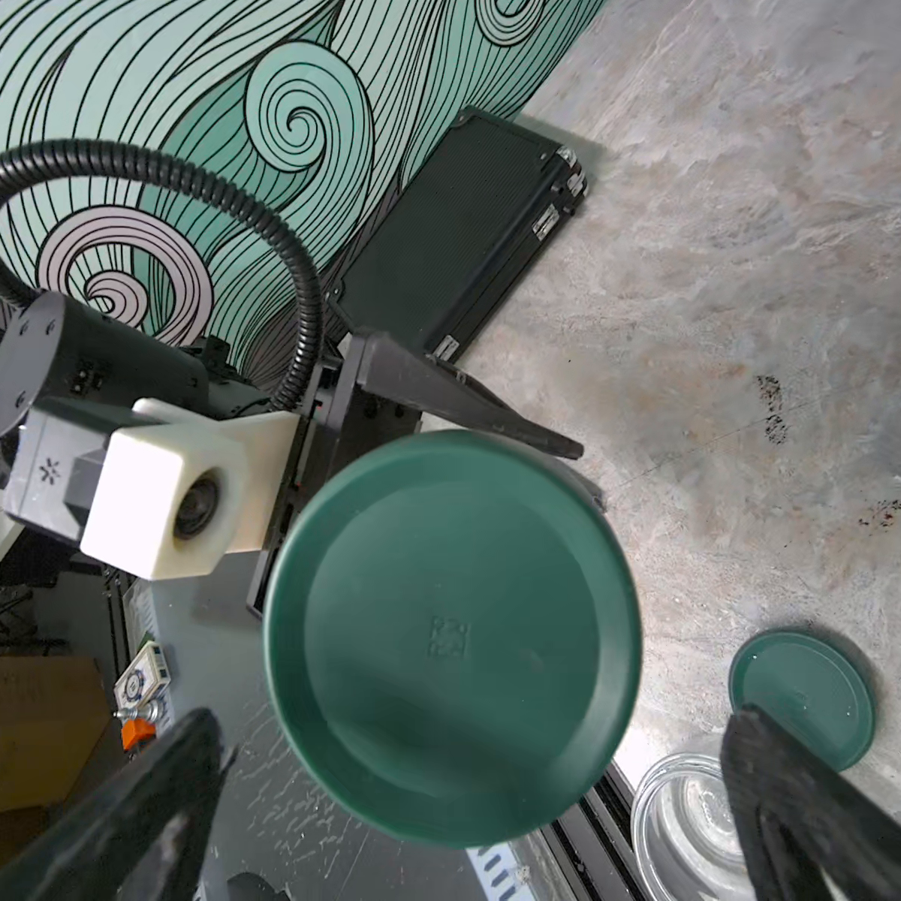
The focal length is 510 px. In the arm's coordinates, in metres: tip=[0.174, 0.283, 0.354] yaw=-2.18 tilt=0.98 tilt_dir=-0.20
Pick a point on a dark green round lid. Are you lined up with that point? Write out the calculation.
Dark green round lid: pixel (455, 640)
Spot straight below the gripper: (509, 725)
Error right in the picture: about -0.007 m
Error up in the picture: about 0.016 m
Picture right, in the arm's axes = (cos(yaw), sin(yaw)) = (cos(-2.18), sin(-2.18)) = (-0.572, -0.820)
Picture up, in the arm's axes = (-sin(yaw), cos(yaw)) = (0.820, -0.572)
Move = error right * picture right + error up * picture up = -0.007 * (-0.572, -0.820) + 0.016 * (0.820, -0.572) = (0.017, -0.003) m
New position = tip + move = (0.174, 0.283) + (0.017, -0.003) = (0.191, 0.280) m
Length of the move = sqrt(0.017^2 + (-0.003)^2) = 0.017 m
Lined up (within 0.02 m)? 0.017 < 0.02, so yes
